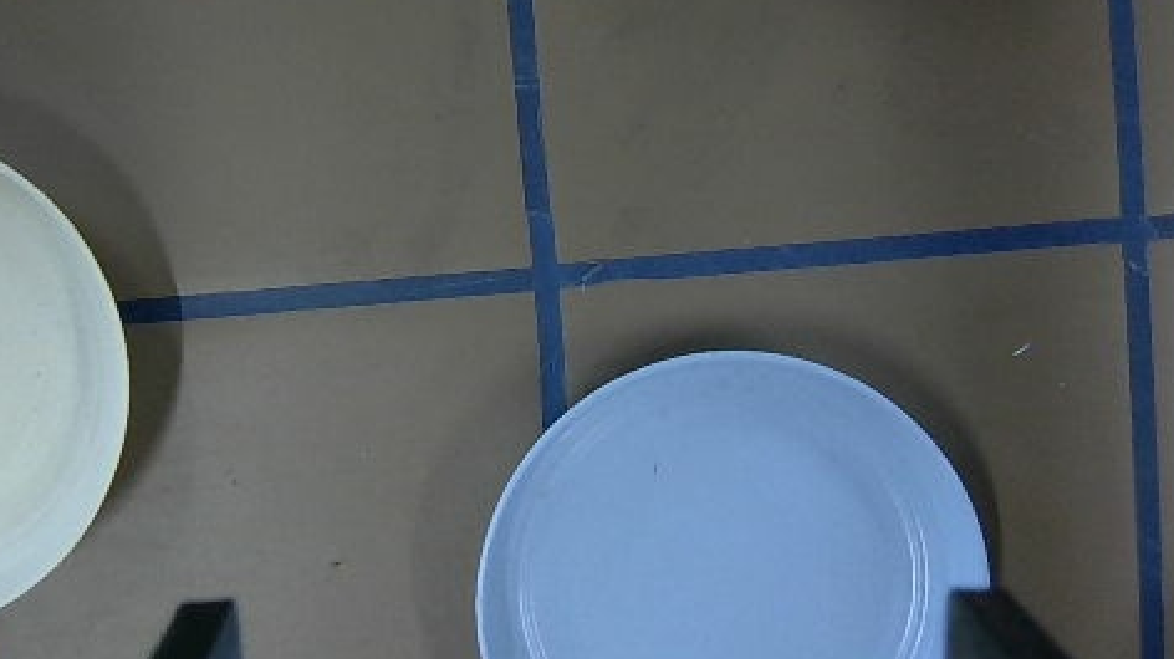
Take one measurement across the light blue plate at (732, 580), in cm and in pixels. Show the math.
Real size ≈ 20.5 cm
Edge pixels: (478, 575), (988, 575)
Apparent size = 988 - 478 = 510 px
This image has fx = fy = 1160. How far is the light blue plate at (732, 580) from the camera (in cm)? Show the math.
Depth = focal length * real size / apparent size = 1160 * 20.5 / 510 = 46.6 cm
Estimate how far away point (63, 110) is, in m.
0.47
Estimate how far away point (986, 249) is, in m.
0.47
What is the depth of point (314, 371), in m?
0.47
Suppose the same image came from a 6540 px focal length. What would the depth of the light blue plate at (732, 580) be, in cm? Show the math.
Depth = focal length * real size / apparent size = 6540 * 20.5 / 510 = 262.9 cm
